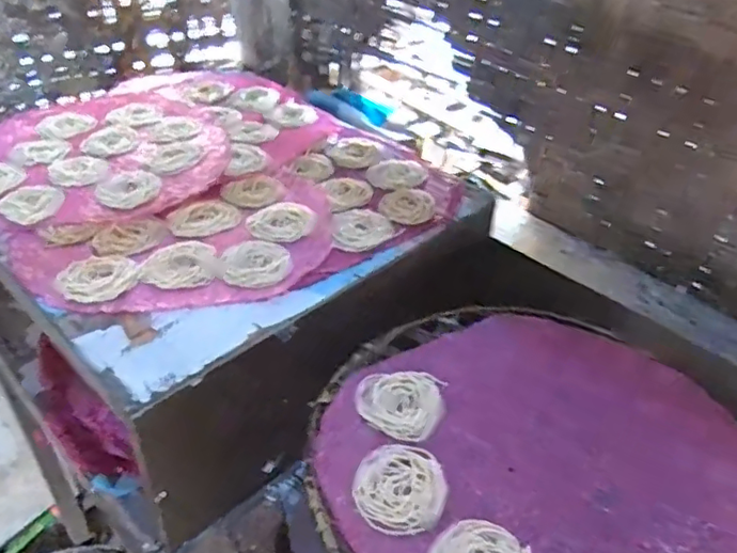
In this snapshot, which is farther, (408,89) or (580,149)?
(408,89)

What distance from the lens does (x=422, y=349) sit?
24.83 inches

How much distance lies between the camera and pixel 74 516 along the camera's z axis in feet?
4.530

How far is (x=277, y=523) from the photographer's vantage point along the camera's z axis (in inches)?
27.63

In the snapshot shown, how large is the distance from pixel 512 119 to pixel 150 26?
28.84 inches

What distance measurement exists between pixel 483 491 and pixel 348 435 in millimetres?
123

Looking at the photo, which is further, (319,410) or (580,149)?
(580,149)

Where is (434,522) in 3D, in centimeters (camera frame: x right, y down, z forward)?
(5.1, 19.2, 48.6)

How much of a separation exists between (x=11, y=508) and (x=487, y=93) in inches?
53.60

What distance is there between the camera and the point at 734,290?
0.860 m

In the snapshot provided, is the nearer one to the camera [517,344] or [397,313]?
[517,344]

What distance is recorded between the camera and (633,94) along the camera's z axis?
84.6 cm

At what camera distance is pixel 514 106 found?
101.7 cm

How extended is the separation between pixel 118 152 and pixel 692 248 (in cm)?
79.8

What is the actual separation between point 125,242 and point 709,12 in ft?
2.355

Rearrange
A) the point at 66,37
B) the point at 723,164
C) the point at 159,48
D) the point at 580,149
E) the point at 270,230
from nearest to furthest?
the point at 270,230
the point at 723,164
the point at 580,149
the point at 66,37
the point at 159,48

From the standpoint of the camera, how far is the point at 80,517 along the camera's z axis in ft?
4.587

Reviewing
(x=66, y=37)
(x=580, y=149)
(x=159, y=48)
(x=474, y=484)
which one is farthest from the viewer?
(x=159, y=48)

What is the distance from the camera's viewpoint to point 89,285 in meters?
0.627

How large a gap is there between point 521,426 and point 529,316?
152 mm

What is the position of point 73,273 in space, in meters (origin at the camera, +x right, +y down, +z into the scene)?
(-0.303, -0.003, 0.640)

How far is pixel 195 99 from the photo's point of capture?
961 millimetres

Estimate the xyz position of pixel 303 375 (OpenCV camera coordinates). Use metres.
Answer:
(-0.078, 0.119, 0.750)
